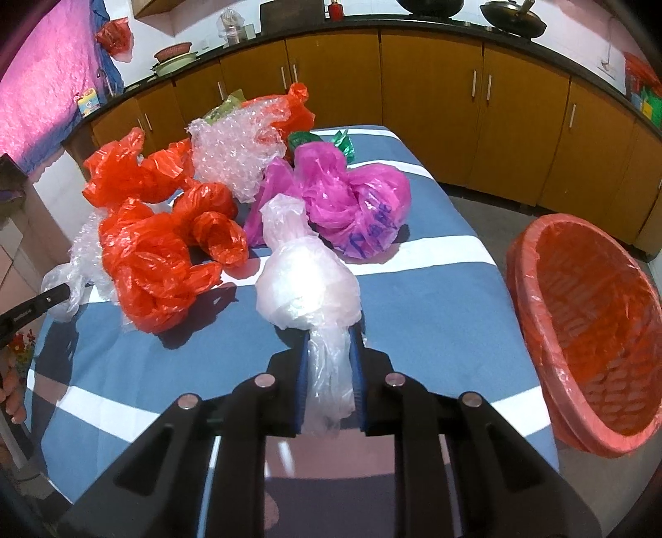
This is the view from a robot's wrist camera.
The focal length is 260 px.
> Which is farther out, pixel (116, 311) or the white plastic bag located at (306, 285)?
pixel (116, 311)
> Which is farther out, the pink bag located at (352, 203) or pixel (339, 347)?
pink bag located at (352, 203)
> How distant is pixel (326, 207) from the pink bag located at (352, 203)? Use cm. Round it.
2
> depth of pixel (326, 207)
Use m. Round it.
0.17
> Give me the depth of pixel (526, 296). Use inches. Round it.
6
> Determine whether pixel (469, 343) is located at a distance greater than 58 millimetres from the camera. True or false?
true
